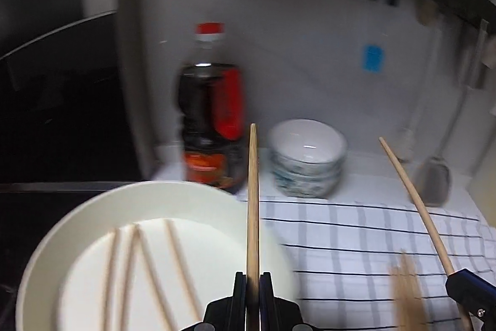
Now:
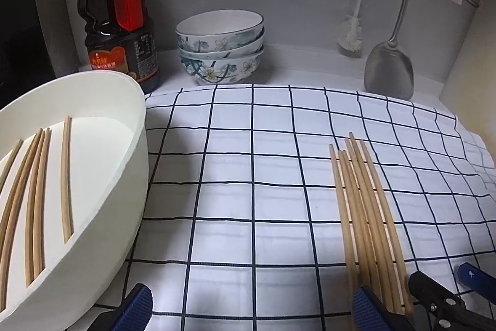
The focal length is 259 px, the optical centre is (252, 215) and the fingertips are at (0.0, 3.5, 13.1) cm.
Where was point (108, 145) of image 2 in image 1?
[225, 261]
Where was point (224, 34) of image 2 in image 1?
[318, 164]
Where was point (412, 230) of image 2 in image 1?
[438, 327]
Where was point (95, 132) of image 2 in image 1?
[205, 241]
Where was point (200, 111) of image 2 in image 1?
[292, 228]
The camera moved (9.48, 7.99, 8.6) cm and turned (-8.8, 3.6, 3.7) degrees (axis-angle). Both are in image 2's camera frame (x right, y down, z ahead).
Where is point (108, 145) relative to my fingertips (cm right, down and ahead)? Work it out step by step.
Match in image 1: (225, 261)
Lens distortion: too large to triangulate
Estimated depth ≈ 22.1 cm
Right of the camera ≈ -14.2 cm
Down from the camera ≈ -6.9 cm
Offset = (right, down, depth) - fingertips = (-14.2, -6.9, 22.1) - (0.0, 3.5, 13.1) = (-14.2, -10.4, 9.0) cm
If I closed now, would that point be between the fingertips? no
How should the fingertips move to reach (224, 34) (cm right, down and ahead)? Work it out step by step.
Match in image 1: (318, 164)
Lens distortion: too large to triangulate
Estimated depth ≈ 24.1 cm
Right of the camera ≈ -3.2 cm
Down from the camera ≈ -20.5 cm
Offset = (right, down, depth) - fingertips = (-3.2, -20.5, 24.1) - (0.0, 3.5, 13.1) = (-3.2, -24.0, 11.0) cm
If I closed now, would that point be between the fingertips? no
